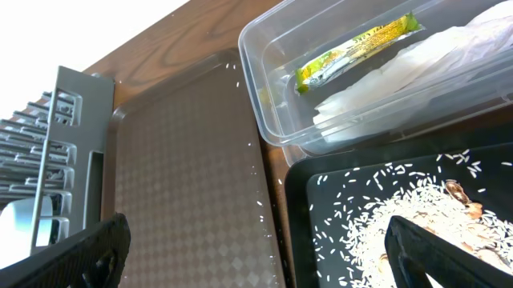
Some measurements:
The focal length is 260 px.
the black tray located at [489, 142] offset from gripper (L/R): 19.9 centimetres to the right.
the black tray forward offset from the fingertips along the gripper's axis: 12.9 centimetres.
